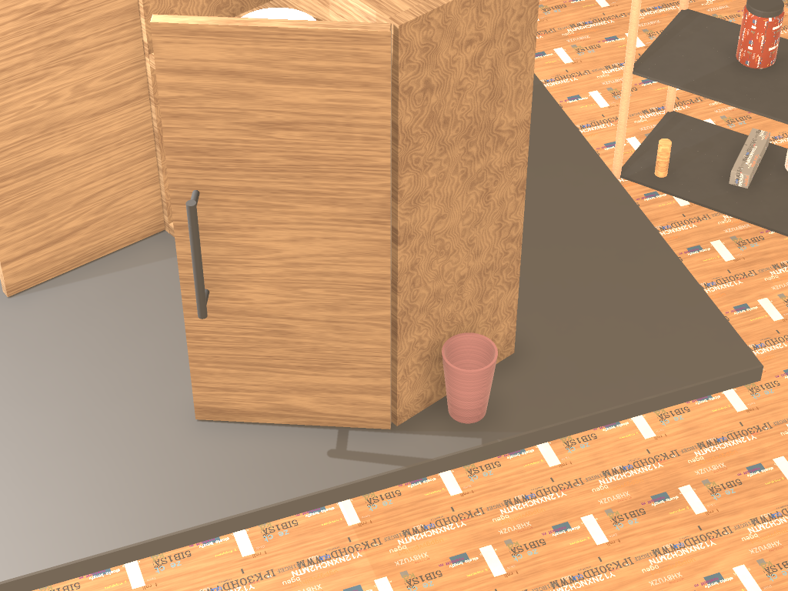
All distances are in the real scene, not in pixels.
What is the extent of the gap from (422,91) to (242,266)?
11.82 inches

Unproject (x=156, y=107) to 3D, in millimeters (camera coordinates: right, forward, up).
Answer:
(-309, 2139, 245)

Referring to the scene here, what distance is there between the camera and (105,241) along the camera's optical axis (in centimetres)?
222.8

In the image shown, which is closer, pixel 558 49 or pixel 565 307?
pixel 565 307

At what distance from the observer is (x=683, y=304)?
217.5 centimetres

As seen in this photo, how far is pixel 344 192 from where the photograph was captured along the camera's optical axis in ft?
5.774

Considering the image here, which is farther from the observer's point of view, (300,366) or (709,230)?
(709,230)

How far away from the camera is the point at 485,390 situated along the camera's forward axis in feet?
6.491

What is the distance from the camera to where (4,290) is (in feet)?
7.150

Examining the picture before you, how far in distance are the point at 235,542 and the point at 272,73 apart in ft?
4.658

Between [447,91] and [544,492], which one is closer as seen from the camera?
[447,91]

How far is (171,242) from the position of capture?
2266mm

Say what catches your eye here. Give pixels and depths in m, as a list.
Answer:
- cup (469, 375): 1.944 m

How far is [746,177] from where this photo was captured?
3.629 m

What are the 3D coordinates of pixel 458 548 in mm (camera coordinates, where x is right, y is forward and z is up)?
(113, 2900, -446)

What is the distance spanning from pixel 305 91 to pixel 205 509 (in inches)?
20.84

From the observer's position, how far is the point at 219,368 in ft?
6.404

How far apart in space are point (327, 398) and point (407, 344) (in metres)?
0.124
